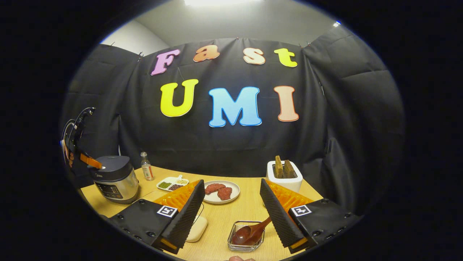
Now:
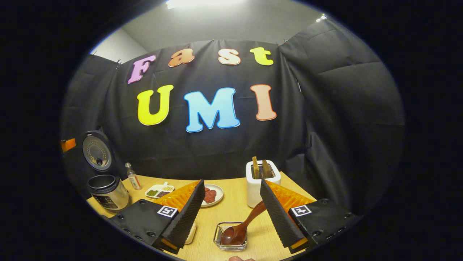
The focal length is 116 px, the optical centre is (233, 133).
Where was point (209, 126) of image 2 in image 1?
[232, 122]
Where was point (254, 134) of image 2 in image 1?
[275, 134]
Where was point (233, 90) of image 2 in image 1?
[257, 90]
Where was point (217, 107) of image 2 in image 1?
[240, 104]
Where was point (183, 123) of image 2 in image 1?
[206, 118]
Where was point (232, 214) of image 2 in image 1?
[247, 213]
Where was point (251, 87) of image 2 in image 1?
[275, 88]
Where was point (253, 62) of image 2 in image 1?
[277, 62]
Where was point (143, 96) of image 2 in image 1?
[166, 88]
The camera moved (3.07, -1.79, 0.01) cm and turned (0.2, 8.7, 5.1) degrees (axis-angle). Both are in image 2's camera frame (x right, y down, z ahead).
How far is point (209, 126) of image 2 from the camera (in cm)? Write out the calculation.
Match in image 1: (232, 122)
Lens distortion: small
Corrected for the turn = (232, 122) rotated by (-0.2, -8.7, -5.1) degrees = (213, 123)
Parallax in x = 213 - 209 = 4 px, too small to triangulate
Estimated depth ≈ 72.6 cm
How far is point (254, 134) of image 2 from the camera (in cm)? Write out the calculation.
Match in image 1: (275, 134)
Lens distortion: small
Corrected for the turn = (275, 134) rotated by (-0.2, -8.7, -5.1) degrees = (256, 132)
Parallax in x = 256 - 254 = 2 px, too small to triangulate
Estimated depth ≈ 77.1 cm
